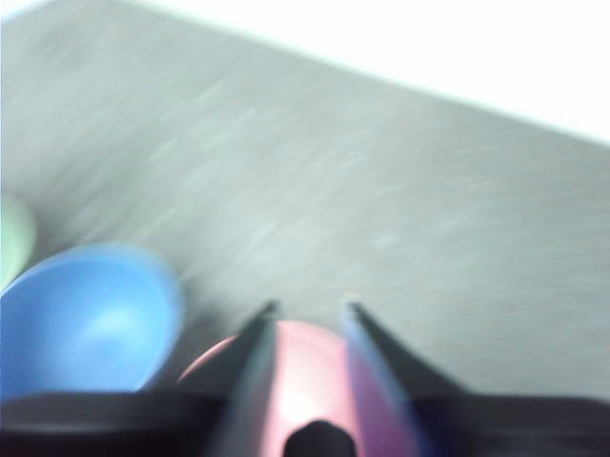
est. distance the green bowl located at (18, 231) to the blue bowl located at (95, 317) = 13.2cm
